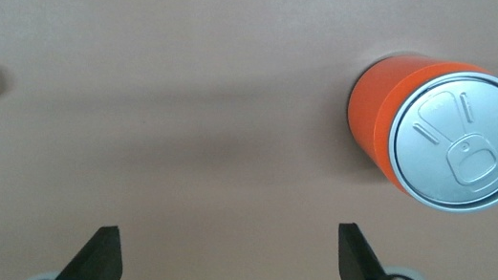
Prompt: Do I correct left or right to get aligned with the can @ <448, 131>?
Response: right

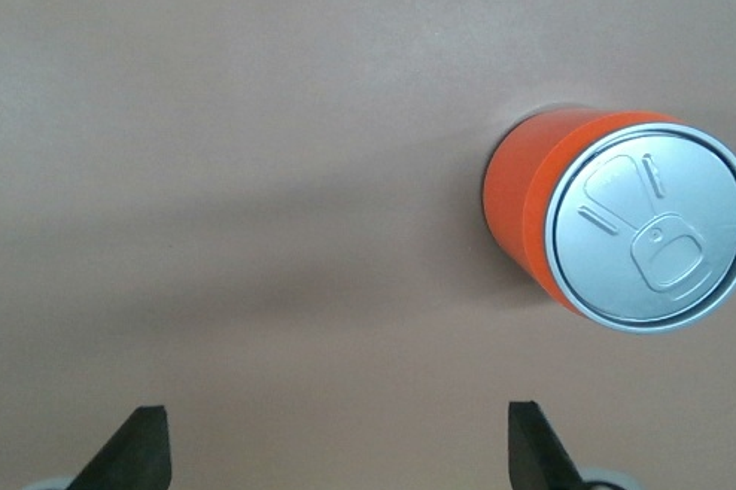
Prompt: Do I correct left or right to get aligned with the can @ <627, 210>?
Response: right

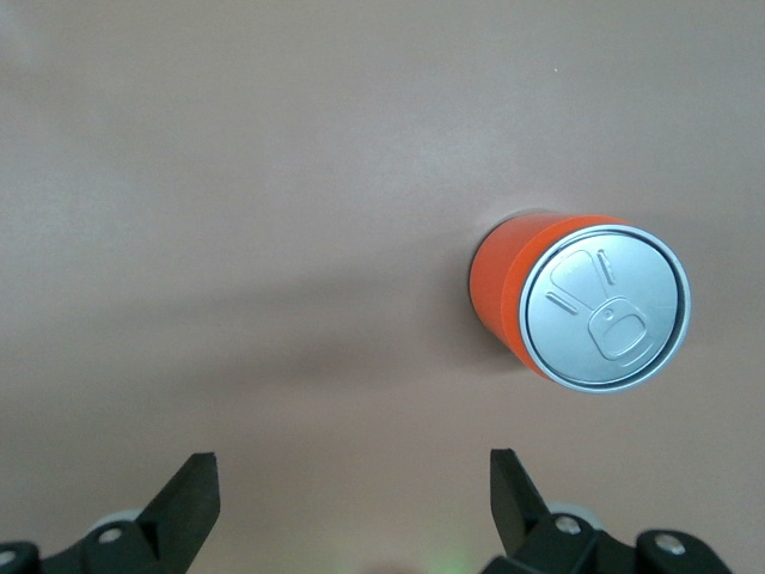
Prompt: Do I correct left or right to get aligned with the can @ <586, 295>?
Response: right

